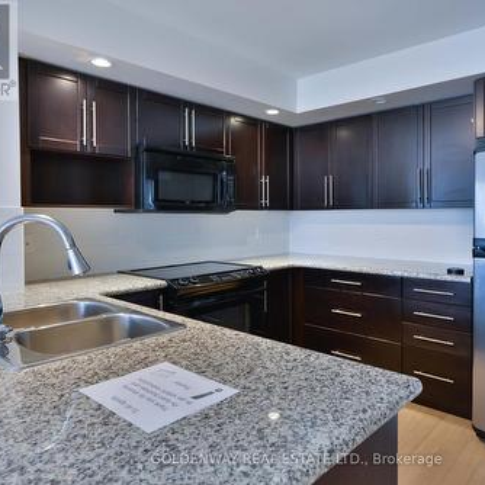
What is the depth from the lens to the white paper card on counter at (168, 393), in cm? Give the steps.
Edge pixels: (80, 390), (237, 392)
Actual size across the line of sight ≈ 32.7 cm
Size in pixels = √((237 - 80)² + (392 - 390)²) = 157 px
Focal length ≈ 400 px
Depth = focal length × actual size / size in pixels = 400 × 32.7 / 157 = 83.3 cm
